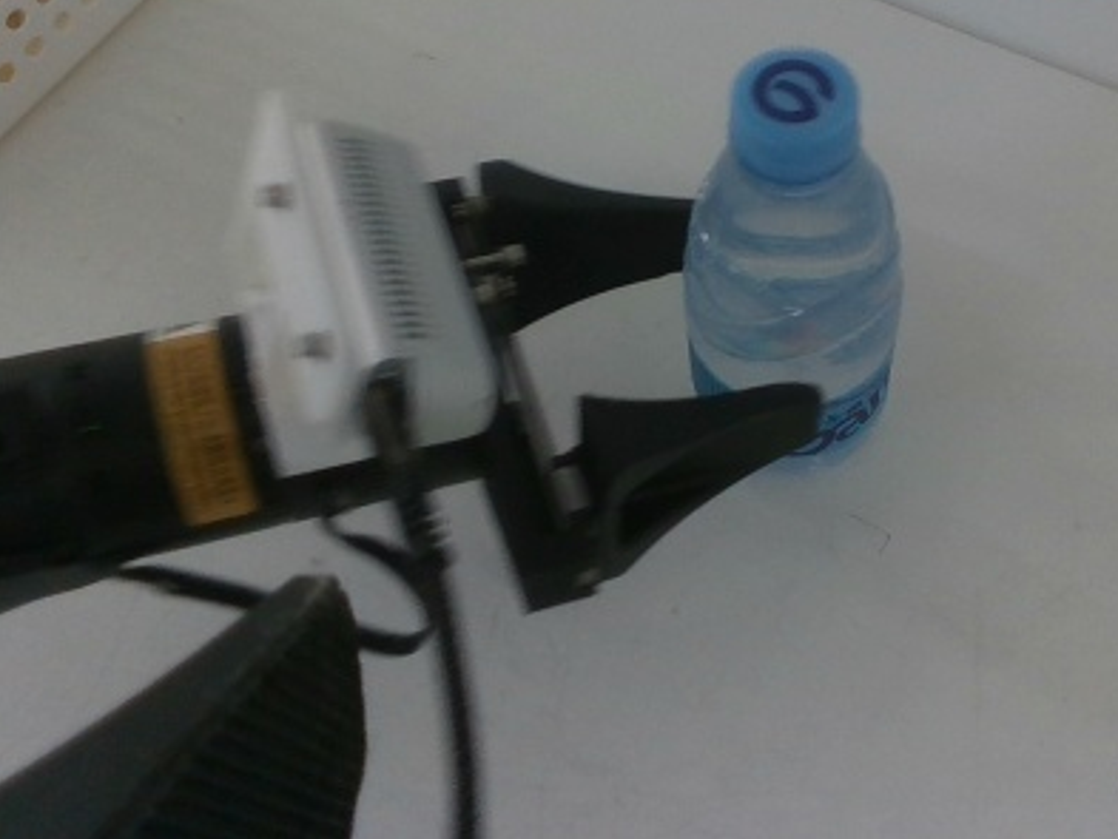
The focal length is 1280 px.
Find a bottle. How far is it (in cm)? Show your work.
Position in the image: (789, 237)
Endpoints: (687, 254), (897, 254)
Size in the image = 897 - 687 = 210 px
Real size: about 5.8 cm
Depth = focal length * real size / size in the image = 1280 * 5.8 / 210 = 35.4 cm
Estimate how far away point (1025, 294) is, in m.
0.470
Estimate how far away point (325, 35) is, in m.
0.543
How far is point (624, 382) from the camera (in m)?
0.460
